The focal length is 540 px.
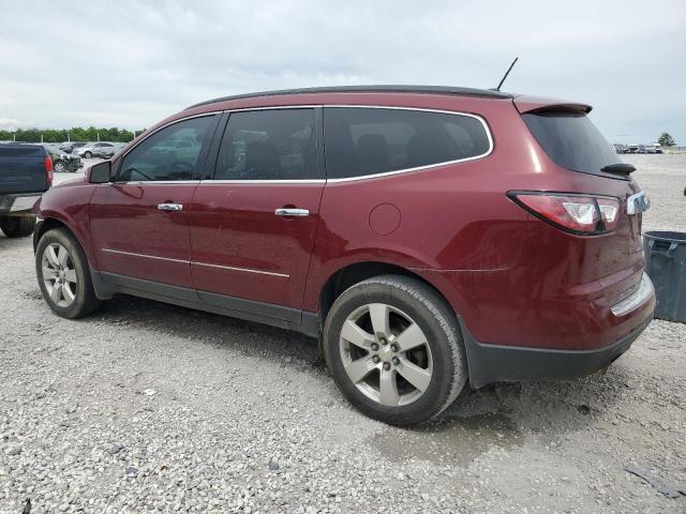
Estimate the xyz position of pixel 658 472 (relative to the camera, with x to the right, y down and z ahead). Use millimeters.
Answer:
(1475, 1009, 2512)

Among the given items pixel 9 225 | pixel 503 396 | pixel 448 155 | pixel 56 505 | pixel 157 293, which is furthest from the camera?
pixel 9 225

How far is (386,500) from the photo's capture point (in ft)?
7.59

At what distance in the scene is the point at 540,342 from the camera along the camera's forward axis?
248 centimetres

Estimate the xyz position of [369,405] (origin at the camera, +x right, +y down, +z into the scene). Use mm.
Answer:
(143, 808, 2926)

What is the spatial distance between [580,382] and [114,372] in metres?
3.01

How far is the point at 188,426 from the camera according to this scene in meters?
2.86

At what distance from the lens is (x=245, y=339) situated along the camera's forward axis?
4109 millimetres

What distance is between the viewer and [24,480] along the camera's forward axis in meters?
2.38

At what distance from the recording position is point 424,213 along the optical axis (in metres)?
2.63

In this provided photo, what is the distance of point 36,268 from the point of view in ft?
15.6

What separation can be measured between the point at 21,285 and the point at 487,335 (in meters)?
5.11

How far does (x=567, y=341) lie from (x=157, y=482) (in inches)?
76.9

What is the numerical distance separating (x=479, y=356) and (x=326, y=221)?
1.08 m

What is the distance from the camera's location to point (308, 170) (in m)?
3.14

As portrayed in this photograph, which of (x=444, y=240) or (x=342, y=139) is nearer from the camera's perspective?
(x=444, y=240)

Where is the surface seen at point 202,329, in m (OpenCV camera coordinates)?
(-1.14, 0.58, 4.34)

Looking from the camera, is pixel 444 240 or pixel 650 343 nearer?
pixel 444 240

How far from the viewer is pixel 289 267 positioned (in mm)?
3168

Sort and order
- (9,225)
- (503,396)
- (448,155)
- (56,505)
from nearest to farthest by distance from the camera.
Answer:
(56,505) → (448,155) → (503,396) → (9,225)

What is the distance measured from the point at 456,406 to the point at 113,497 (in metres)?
1.85

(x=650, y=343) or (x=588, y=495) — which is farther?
(x=650, y=343)

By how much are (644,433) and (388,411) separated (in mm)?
1369
